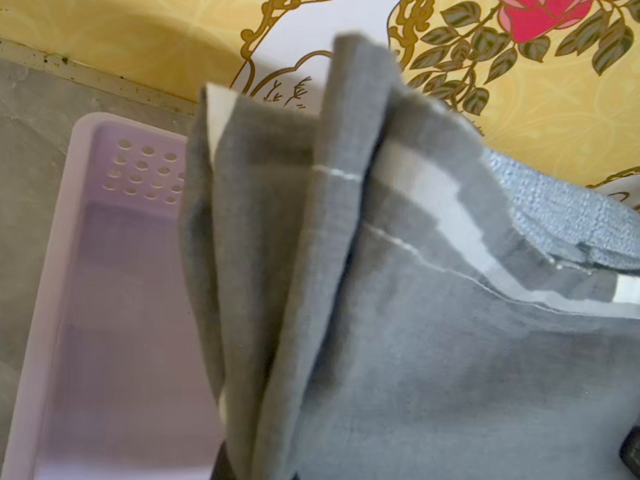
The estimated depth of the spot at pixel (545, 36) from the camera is 41.2 cm.
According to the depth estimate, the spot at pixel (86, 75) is 33.0 cm from the camera.
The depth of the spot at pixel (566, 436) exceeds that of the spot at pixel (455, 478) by 4.3 cm.
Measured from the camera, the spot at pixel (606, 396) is 21.1 cm away.
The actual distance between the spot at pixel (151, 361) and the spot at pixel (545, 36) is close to 42.4 cm.
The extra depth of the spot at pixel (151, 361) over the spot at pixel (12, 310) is 4.2 cm.
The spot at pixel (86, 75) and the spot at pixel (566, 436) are 39.6 cm apart.
